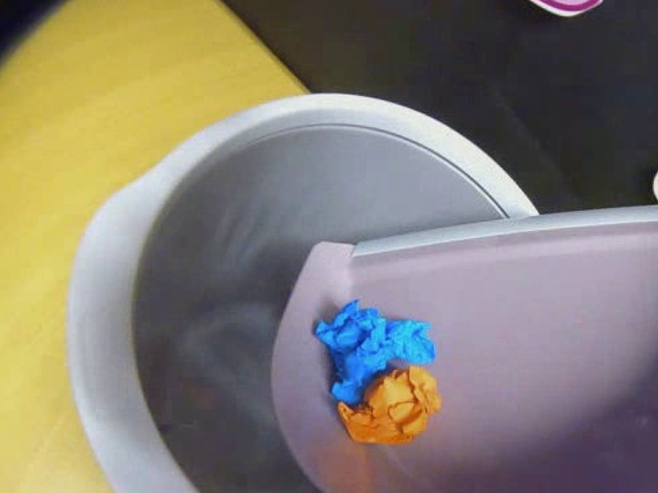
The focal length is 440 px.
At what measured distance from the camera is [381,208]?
0.205m

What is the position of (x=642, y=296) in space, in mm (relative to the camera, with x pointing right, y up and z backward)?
(113, -17, -126)

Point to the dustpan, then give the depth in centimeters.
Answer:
[593,373], 12.3 centimeters

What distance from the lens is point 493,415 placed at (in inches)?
5.28

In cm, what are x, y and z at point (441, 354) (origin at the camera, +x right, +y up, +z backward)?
(4.2, -4.7, -15.7)

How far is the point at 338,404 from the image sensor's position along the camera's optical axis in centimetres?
15.8

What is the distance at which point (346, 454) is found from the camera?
0.436ft

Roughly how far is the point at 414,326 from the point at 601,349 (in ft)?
0.242

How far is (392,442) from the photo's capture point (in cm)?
14.7

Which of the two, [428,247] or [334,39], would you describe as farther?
[334,39]

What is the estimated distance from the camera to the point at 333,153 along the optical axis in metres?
0.195

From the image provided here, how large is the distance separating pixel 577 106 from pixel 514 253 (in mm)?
239

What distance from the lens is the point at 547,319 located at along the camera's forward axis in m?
0.141

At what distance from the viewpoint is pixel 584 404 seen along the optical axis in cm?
11.9

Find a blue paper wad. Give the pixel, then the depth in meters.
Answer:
(369, 341), 0.166 meters

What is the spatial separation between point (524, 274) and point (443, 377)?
0.055 meters

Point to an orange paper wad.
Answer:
(391, 408)

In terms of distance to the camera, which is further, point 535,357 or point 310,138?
point 310,138

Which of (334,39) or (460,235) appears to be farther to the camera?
(334,39)
